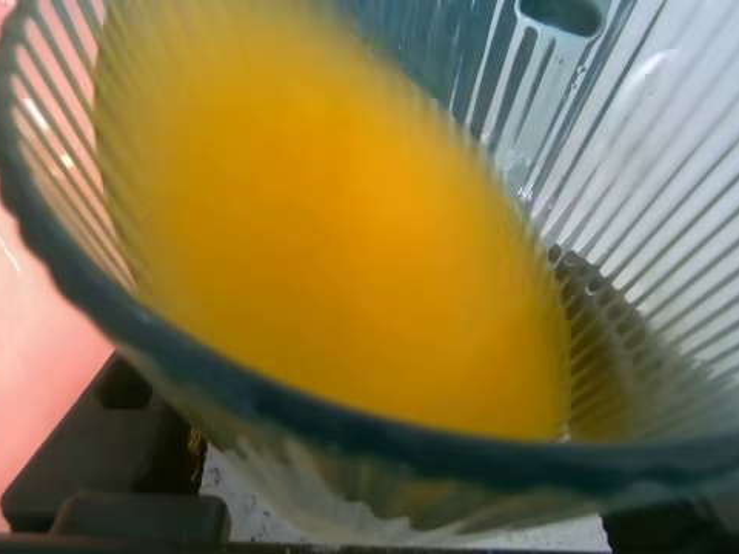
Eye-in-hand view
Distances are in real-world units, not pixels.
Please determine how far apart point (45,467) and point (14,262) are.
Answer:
11.5 cm.
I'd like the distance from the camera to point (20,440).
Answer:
14.6 cm.
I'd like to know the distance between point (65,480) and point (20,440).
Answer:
10.8 cm.
